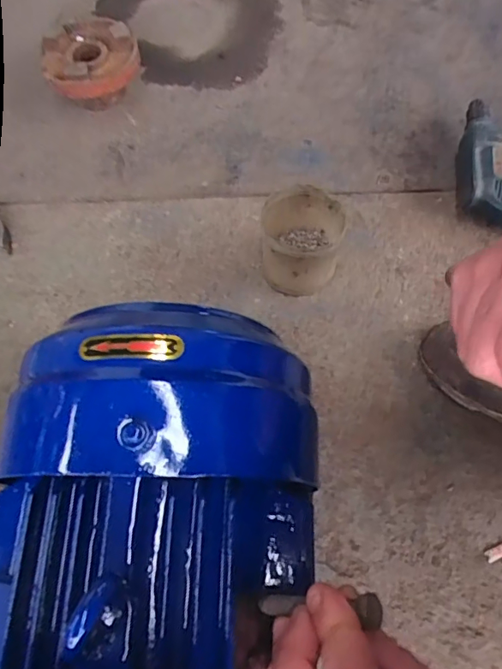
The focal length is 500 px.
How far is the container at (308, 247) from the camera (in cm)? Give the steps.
Edges: (301, 185), (301, 296)
Physical size ≈ 14.9 cm
Apparent size = 296 − 185 = 111 px
Depth = focal length × physical size / apparent size = 500 × 14.9 / 111 = 67.1 cm
